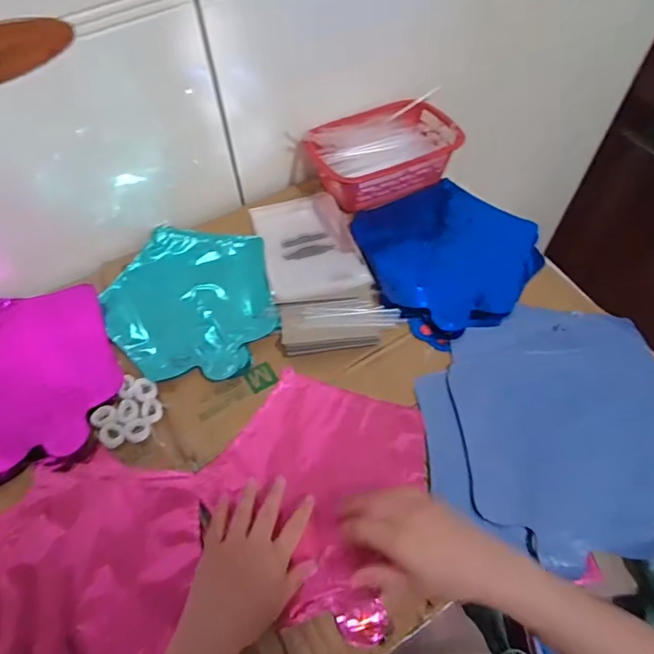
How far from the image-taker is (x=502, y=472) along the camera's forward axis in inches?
19.47

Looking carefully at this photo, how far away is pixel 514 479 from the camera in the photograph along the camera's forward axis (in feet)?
1.620

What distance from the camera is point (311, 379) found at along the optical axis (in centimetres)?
54.3

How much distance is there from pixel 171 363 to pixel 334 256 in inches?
9.83

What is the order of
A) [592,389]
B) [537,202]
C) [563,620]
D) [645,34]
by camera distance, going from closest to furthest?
1. [563,620]
2. [592,389]
3. [645,34]
4. [537,202]

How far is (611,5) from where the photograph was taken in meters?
1.006

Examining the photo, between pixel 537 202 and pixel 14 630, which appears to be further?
pixel 537 202

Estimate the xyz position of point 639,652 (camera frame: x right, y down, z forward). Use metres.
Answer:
(0.230, 0.240, 0.350)

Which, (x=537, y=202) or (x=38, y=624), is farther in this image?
(x=537, y=202)

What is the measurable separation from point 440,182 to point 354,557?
1.739 feet

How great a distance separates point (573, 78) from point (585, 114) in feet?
0.288

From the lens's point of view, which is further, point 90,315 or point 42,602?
point 90,315

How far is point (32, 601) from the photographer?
0.428 m

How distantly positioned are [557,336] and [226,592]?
46.0cm

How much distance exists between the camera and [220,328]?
58.4 cm

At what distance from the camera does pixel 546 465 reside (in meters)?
0.501

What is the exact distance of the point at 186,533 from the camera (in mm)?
452

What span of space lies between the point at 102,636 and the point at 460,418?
393 mm

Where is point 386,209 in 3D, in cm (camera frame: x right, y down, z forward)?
(8.7, -17.2, 69.7)

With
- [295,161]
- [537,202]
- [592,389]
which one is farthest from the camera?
[537,202]

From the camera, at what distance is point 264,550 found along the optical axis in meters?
0.401

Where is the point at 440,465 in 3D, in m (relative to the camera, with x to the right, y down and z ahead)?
(0.118, 0.144, 0.493)

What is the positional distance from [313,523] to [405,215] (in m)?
0.440
